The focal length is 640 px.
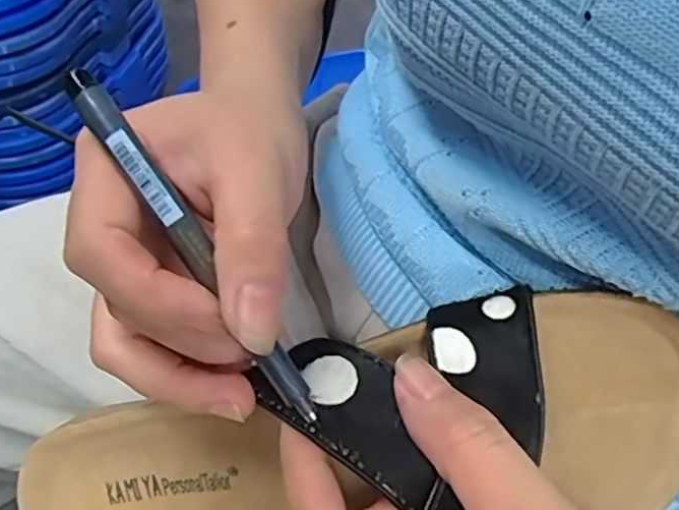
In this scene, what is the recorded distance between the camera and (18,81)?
0.76 metres

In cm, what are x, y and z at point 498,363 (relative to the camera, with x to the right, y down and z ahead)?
(4.7, 3.3, 20.1)

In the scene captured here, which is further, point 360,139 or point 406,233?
point 360,139

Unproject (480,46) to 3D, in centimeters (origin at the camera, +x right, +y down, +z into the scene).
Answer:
(3.6, -5.6, 17.9)

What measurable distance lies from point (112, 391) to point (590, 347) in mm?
235

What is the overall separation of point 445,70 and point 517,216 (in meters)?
0.05

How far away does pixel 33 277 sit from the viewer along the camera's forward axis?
326mm

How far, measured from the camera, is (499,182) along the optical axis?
0.725 ft

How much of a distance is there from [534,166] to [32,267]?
0.26m

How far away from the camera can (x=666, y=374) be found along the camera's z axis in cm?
20.7

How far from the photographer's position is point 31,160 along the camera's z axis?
32.58 inches

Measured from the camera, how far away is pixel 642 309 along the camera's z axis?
206 mm

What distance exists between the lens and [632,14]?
143 millimetres

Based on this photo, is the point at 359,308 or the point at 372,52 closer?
the point at 359,308

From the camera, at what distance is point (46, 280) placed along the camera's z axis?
32.7cm

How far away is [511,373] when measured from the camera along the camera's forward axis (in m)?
0.20

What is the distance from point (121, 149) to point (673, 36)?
133 mm

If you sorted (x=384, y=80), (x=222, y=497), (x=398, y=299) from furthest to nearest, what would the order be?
1. (x=384, y=80)
2. (x=398, y=299)
3. (x=222, y=497)

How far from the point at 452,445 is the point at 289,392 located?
0.05 metres

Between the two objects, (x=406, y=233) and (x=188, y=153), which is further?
(x=406, y=233)

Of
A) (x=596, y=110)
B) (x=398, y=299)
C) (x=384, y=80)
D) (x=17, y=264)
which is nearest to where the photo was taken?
(x=596, y=110)

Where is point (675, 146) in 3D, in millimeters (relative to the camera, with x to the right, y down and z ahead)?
(68, -22, 144)

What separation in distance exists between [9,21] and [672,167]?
0.78 m
